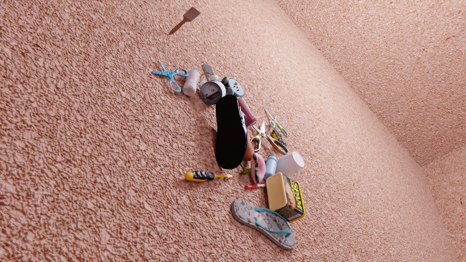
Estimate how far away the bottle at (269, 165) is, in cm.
120.0
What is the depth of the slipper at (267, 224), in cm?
100.6
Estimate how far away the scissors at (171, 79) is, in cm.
108.9
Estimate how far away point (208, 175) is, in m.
0.931
